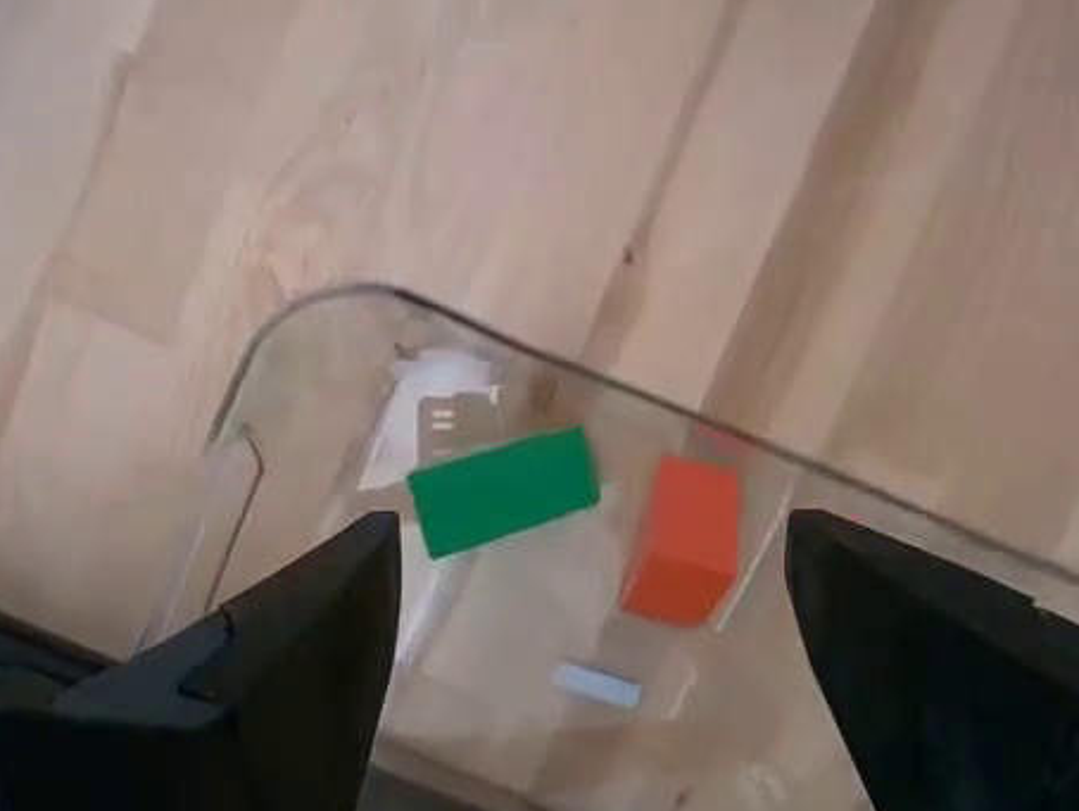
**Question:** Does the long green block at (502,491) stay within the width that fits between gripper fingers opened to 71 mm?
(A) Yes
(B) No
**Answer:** A

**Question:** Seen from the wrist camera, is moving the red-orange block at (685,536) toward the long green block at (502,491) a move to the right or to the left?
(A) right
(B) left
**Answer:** B

